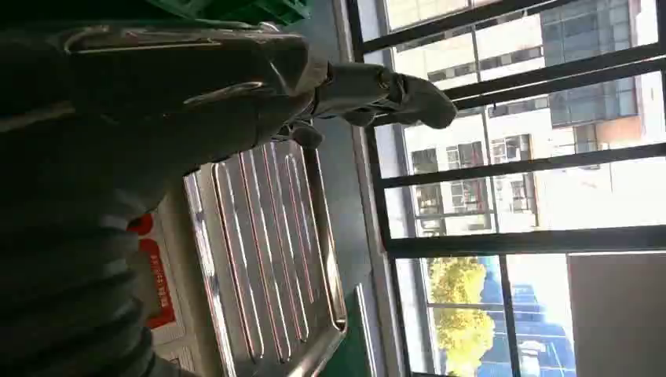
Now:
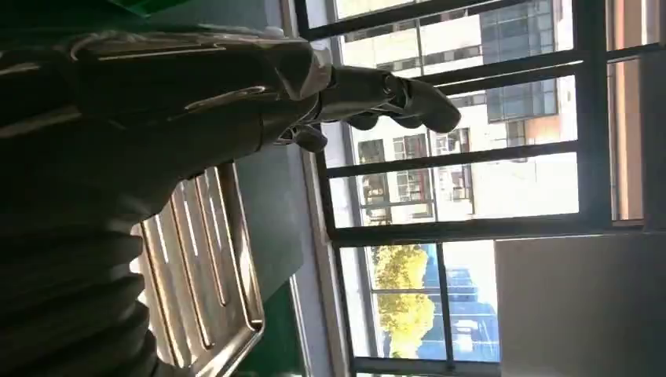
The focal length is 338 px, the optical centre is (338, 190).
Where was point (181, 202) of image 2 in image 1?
[277, 205]
